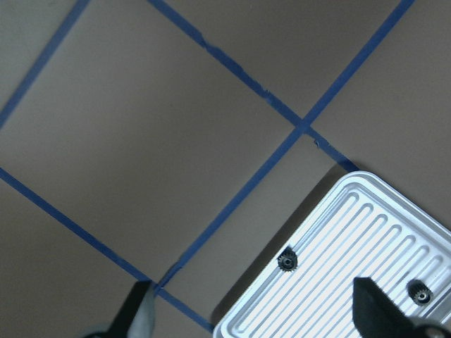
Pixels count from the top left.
With respect to the fingers, the small toothed metal gear at (287, 260) is located on the right.
